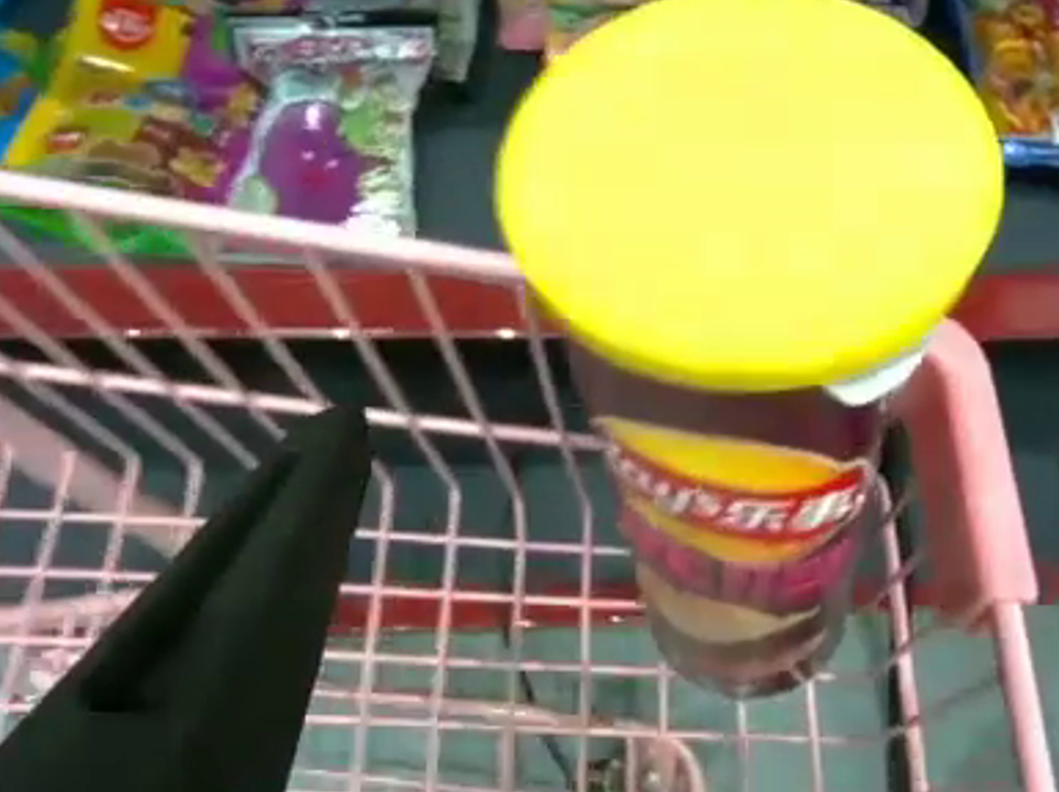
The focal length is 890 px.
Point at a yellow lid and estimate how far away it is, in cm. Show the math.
Pixel: (752, 177)
Edge pixels: (499, 187), (1002, 187)
Span in pixels = 1002 - 499 = 503 px
Physical span ~ 6.6 cm
Depth = focal length * physical span / span in pixels = 890 * 6.6 / 503 = 11.7 cm
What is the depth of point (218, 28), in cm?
49.3
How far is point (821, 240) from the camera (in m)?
0.11
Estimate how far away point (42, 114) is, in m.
0.45
